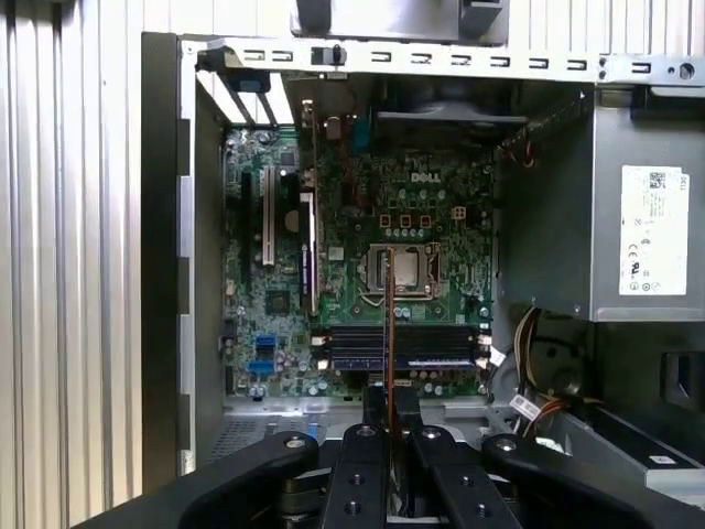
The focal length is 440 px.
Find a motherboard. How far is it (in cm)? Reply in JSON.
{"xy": [312, 228], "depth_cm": 32.5}
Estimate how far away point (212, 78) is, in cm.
29.0
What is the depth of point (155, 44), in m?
0.231
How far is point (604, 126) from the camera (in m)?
0.259
